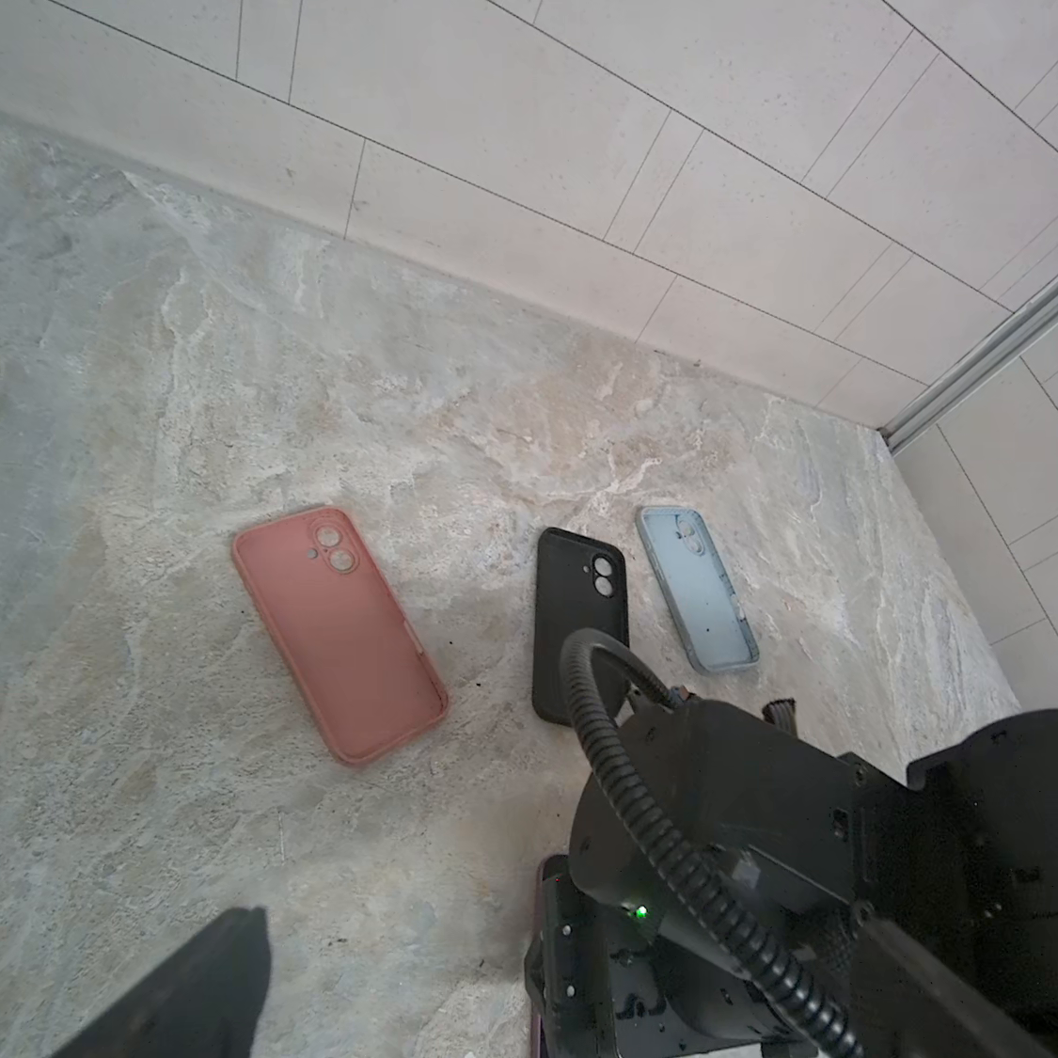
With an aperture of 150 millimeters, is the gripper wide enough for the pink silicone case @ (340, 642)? Yep.
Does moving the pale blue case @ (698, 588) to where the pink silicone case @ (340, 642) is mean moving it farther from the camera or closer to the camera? closer
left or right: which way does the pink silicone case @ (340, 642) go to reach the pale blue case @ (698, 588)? right
